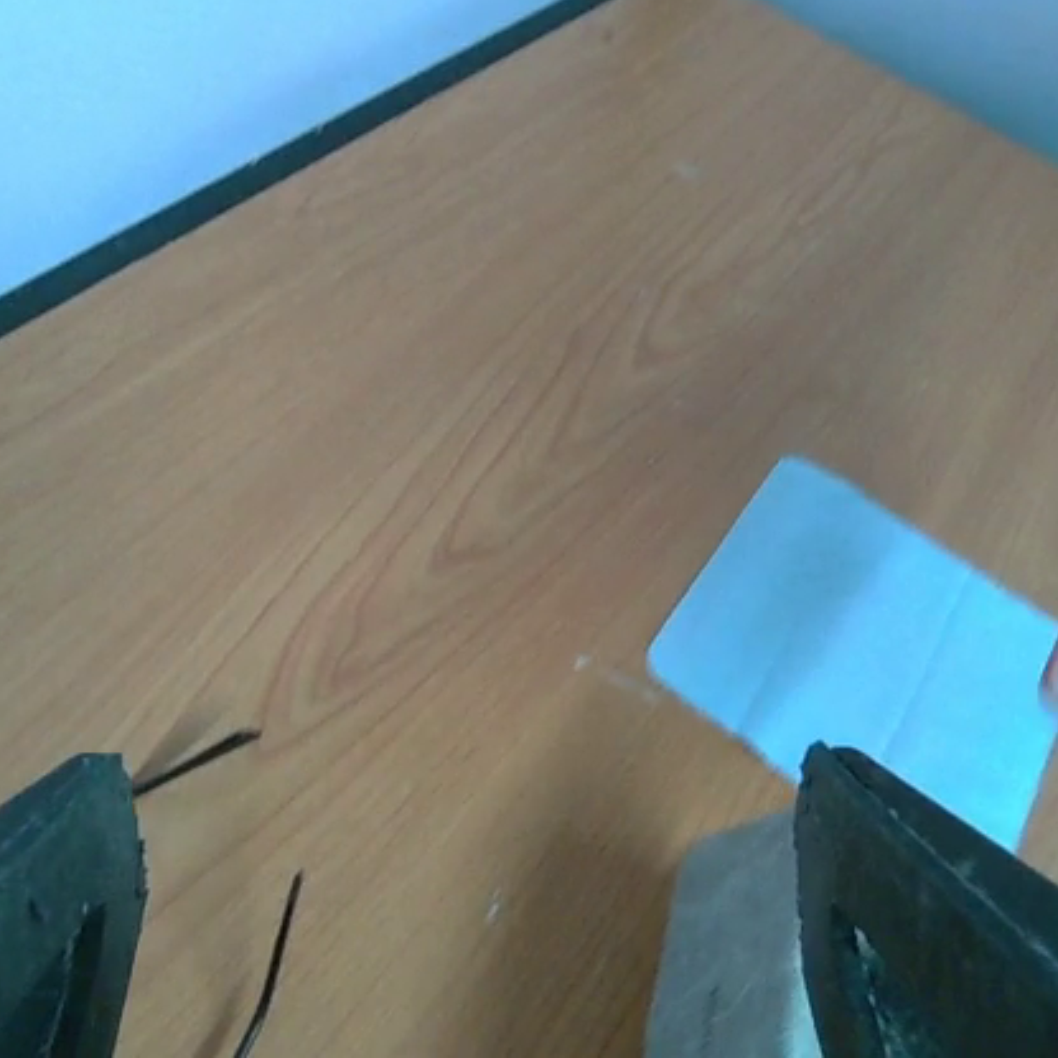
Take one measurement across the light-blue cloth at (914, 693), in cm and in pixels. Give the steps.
Real size ≈ 14.1 cm
Endpoints: (709, 557), (1039, 777)
Size in pixels = sqrt((1039 - 709)^2 + (777 - 557)^2) = 397 px
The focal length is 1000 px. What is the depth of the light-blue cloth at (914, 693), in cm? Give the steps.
Distance = focal length * real size / size in pixels = 1000 * 14.1 / 397 = 35.5 cm
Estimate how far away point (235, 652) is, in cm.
33.8
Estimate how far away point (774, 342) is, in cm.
47.6
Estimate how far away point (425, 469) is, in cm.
39.7
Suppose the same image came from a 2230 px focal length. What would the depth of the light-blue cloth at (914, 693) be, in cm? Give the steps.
Distance = focal length * real size / size in pixels = 2230 * 14.1 / 397 = 79.2 cm
